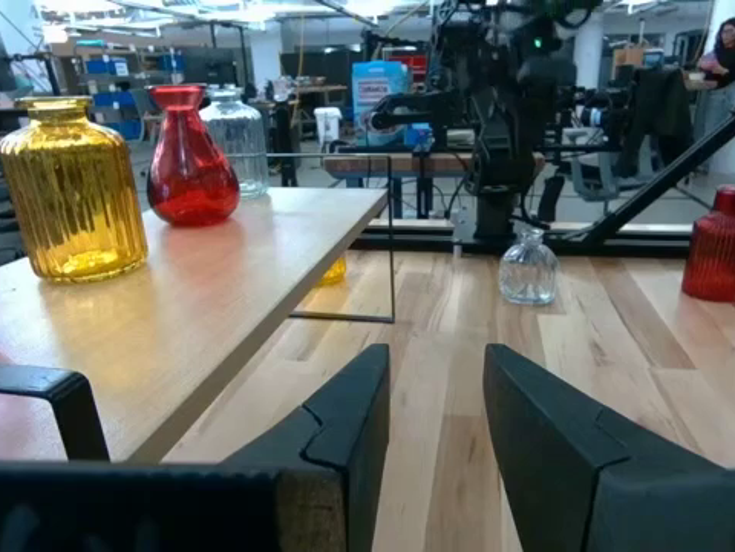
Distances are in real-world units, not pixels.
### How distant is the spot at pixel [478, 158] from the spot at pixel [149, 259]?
50.1 centimeters

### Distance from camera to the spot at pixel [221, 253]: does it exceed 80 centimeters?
Nope

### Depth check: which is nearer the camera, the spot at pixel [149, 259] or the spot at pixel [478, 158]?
The spot at pixel [149, 259]

